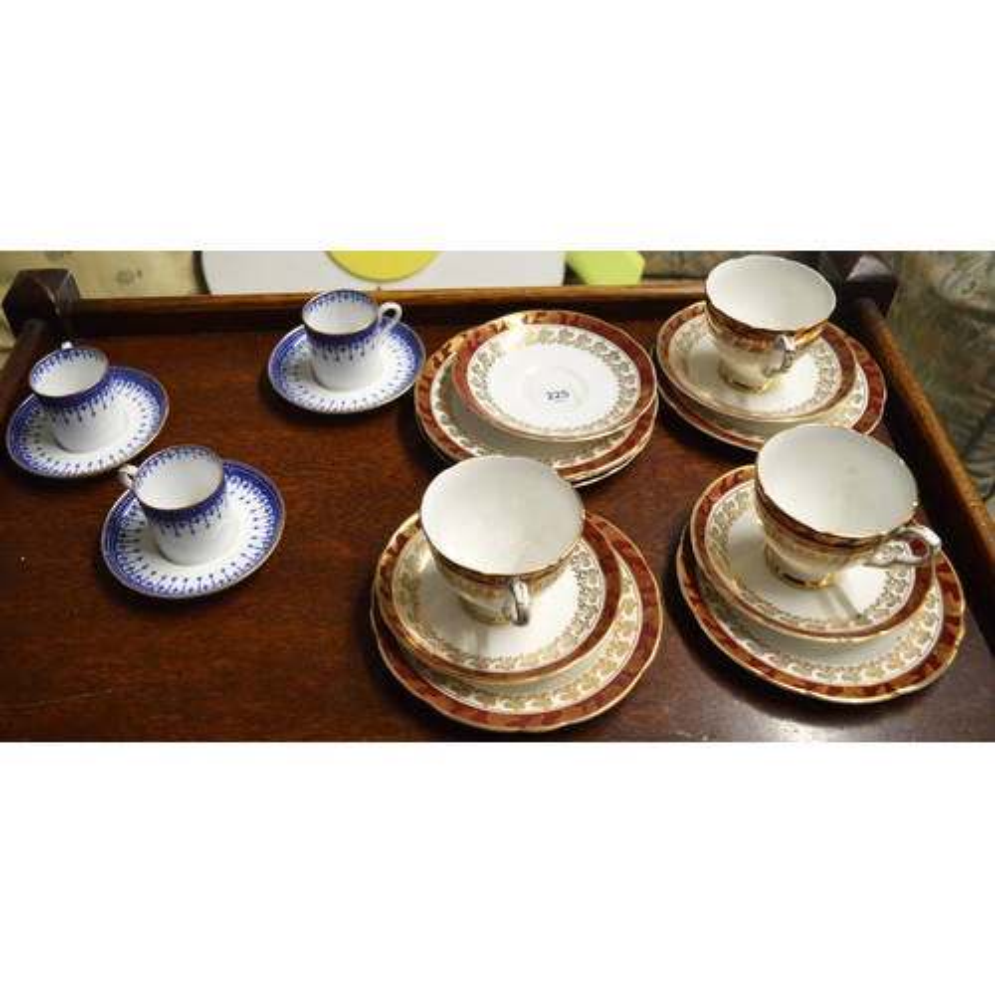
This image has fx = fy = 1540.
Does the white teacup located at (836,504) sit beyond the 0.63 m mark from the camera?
Yes.
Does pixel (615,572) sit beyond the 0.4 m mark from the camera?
Yes.
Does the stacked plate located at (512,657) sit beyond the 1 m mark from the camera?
No.
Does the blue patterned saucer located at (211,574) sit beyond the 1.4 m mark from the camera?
No.
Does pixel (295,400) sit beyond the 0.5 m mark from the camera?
Yes.
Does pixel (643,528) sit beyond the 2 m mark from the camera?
No.
